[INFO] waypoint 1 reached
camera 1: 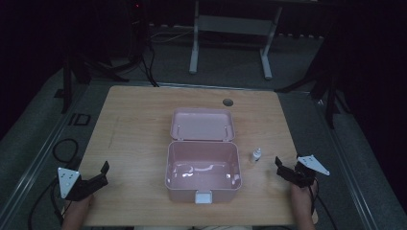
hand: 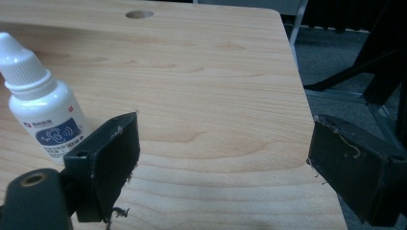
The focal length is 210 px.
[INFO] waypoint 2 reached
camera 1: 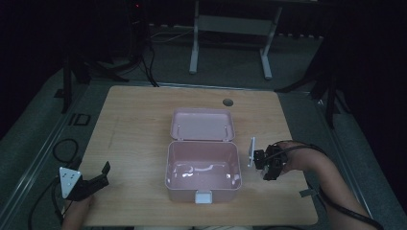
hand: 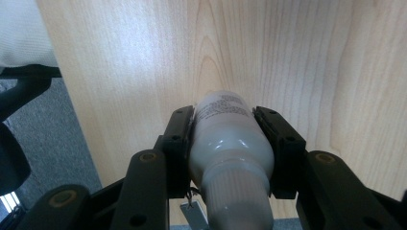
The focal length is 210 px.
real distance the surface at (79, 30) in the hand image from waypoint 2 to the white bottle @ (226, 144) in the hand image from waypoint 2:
16 centimeters
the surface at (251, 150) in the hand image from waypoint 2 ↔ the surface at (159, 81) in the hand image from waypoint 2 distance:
13 centimeters
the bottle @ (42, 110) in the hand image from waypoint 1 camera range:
11 centimeters
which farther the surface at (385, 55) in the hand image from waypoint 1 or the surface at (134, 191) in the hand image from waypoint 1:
The surface at (385, 55) in the hand image from waypoint 1
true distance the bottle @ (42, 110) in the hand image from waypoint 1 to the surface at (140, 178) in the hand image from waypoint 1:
7 centimeters
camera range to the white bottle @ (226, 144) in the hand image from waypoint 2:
7 centimeters
